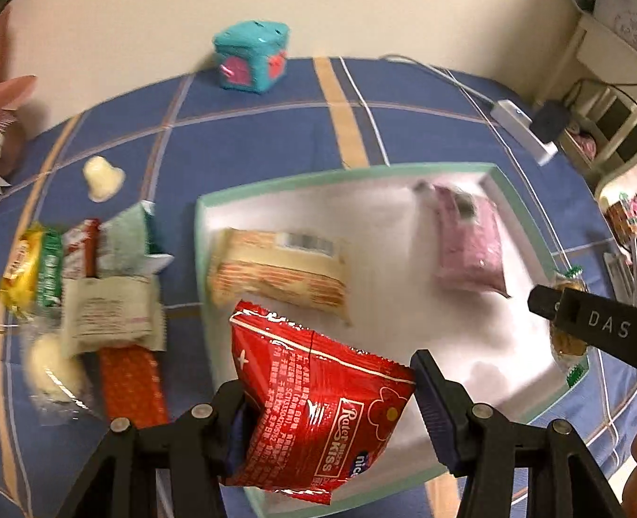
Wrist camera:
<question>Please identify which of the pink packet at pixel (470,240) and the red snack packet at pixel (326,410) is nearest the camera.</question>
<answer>the red snack packet</answer>
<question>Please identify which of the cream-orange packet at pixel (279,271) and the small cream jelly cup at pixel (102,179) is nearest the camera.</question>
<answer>the cream-orange packet</answer>
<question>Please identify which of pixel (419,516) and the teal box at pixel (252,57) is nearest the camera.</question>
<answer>pixel (419,516)</answer>
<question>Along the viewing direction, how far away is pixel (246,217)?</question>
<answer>23.3 centimeters</answer>
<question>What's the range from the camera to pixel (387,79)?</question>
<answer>36.8 centimeters</answer>
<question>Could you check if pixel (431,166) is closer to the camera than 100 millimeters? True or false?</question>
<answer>false</answer>
